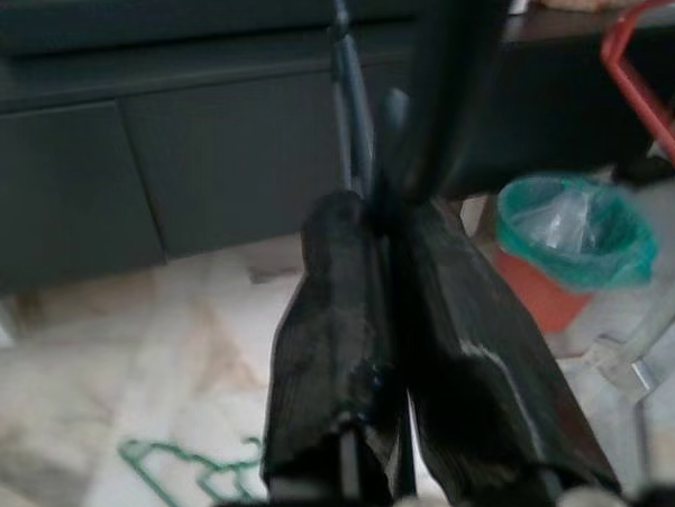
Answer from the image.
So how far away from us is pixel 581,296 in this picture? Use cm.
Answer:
About 82.4 cm.
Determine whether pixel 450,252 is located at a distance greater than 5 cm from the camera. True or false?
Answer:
True
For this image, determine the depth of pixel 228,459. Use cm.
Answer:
Maybe 78.9 cm.
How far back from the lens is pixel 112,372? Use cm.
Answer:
Depth: 90.3 cm.
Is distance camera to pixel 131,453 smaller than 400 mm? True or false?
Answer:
False
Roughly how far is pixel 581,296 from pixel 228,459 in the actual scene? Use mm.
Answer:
About 687 mm.
